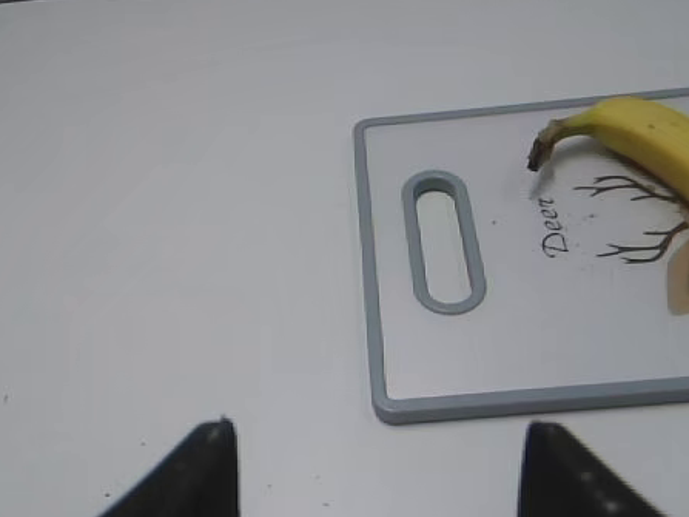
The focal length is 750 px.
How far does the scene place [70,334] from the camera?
0.428 metres

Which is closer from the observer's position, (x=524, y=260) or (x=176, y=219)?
(x=524, y=260)

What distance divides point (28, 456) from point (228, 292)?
0.434 feet

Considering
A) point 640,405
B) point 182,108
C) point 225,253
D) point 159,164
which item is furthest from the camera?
point 182,108

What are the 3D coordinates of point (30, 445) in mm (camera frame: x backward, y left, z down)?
(-385, 158, 94)

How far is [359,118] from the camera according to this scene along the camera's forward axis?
0.527 meters

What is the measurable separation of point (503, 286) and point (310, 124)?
7.61 inches

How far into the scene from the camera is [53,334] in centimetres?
43.0

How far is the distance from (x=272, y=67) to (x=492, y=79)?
0.165 meters

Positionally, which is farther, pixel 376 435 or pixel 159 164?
pixel 159 164

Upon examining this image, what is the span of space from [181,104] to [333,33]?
0.134 m

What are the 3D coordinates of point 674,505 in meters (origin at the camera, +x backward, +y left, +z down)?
(-0.332, -0.146, 0.109)

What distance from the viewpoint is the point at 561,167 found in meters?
0.467

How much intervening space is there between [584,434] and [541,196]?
15.3 centimetres

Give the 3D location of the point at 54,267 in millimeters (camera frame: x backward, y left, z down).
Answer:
(-463, 175, 6)

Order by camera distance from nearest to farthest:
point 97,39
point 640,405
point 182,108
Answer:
point 640,405 < point 182,108 < point 97,39

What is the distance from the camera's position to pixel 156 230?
1.560 ft

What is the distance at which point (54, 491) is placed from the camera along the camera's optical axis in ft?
1.205

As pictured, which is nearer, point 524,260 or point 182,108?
point 524,260

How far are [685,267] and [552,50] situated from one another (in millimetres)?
218

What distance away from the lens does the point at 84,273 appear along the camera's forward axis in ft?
1.500

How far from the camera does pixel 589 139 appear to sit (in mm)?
480

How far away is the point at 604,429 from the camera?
0.359m
